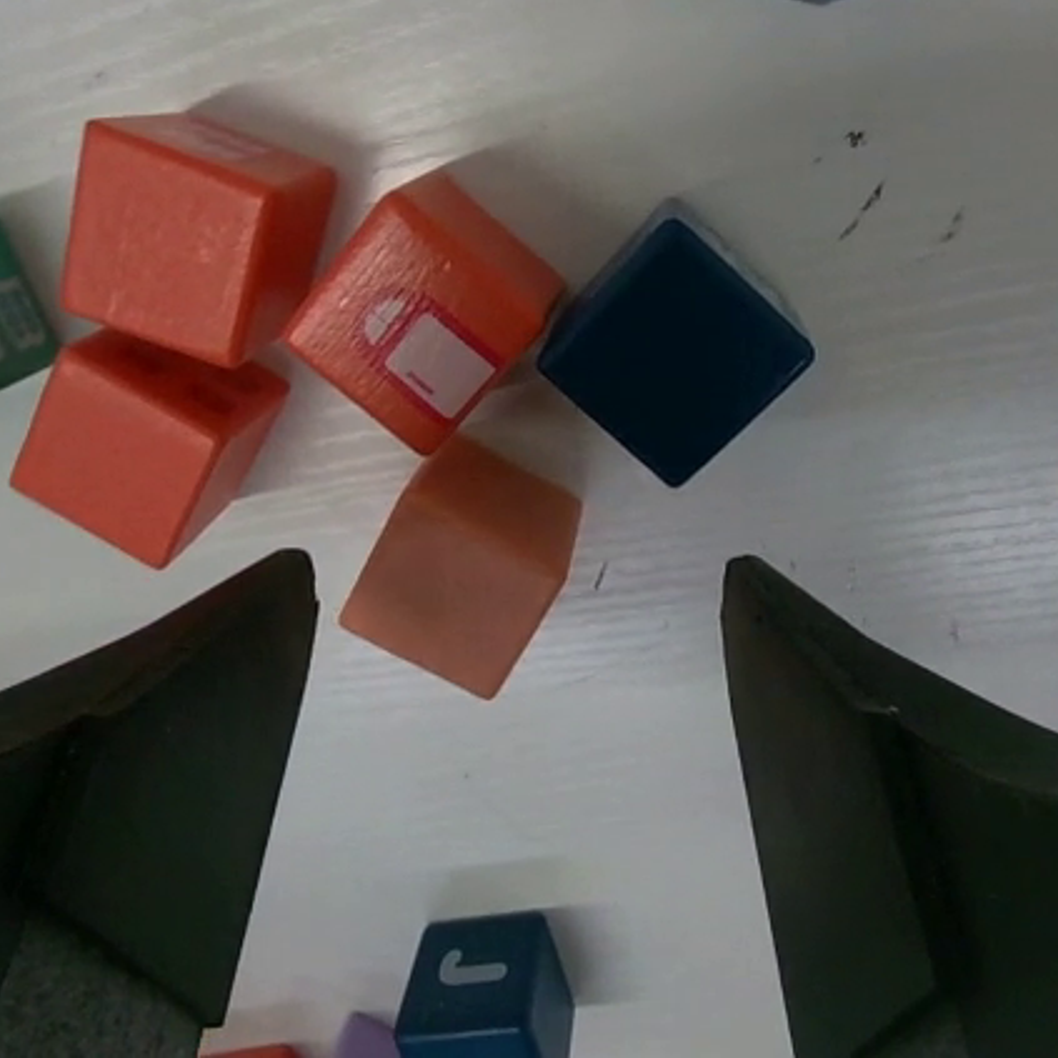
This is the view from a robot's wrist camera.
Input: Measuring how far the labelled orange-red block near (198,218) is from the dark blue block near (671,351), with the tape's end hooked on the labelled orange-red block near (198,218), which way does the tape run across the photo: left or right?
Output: right
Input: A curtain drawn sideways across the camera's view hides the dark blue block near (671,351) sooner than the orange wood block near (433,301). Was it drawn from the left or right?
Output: right
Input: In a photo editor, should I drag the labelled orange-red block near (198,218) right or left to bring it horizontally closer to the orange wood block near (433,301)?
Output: right
